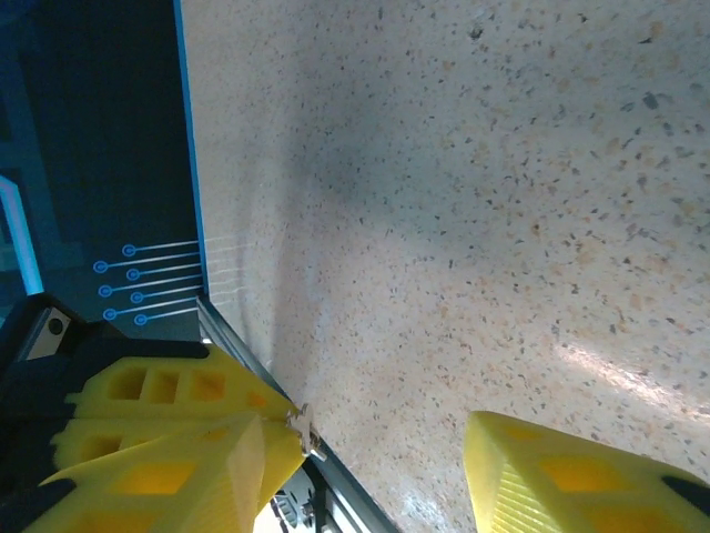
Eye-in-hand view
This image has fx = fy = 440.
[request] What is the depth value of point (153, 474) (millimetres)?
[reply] It's roughly 72 millimetres from the lens.
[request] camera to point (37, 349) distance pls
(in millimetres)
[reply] Close to 147 millimetres.
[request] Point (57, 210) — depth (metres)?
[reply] It's 0.560 metres away.
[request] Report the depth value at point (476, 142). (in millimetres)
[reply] The depth is 173 millimetres.
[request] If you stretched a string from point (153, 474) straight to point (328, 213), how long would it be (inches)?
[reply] About 8.8 inches, straight-line.
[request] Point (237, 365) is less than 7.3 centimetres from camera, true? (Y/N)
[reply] N.
